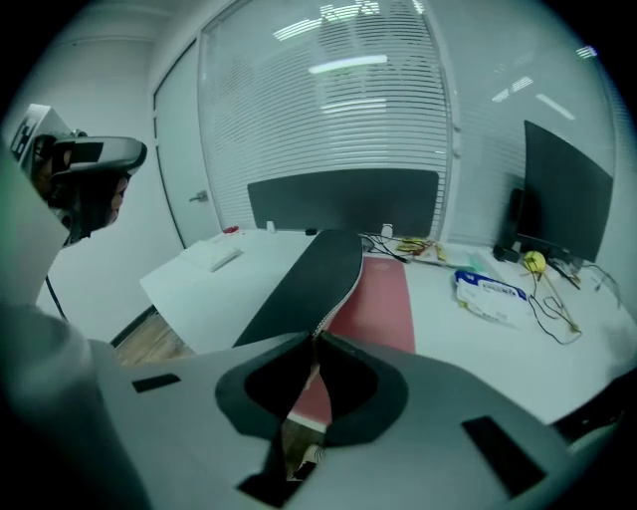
Q: Compared with the point at (205,342), is the point at (256,171) farther from the camera? Reply YES or NO.
A: YES
Q: Compared with the point at (233,138), is the point at (433,295) farther from the camera? Reply YES or NO.
A: NO
Q: Compared with the point at (249,132), is the point at (230,272) farther from the camera? Reply YES or NO.
A: NO
Q: I'd like to know the distance between the point at (427,288) and the point at (249,132). Answer in a sentence.
A: Measured in 3D, the distance from the point at (427,288) to the point at (249,132) is 0.893 m.
Q: How far away from the viewer does the point at (427,288) sit? Answer in a sentence.
A: The camera sees the point at (427,288) at a depth of 0.288 m.
Q: Could you work out the distance between the point at (230,272) and the point at (256,171)? Answer in a sentence.
A: The Euclidean distance from the point at (230,272) to the point at (256,171) measures 0.502 m.
Q: Estimate the distance that separates the point at (233,138) and the point at (205,342). Answer in a sentence.
A: In the real scene, the point at (233,138) and the point at (205,342) are separated by 0.859 m, point to point.
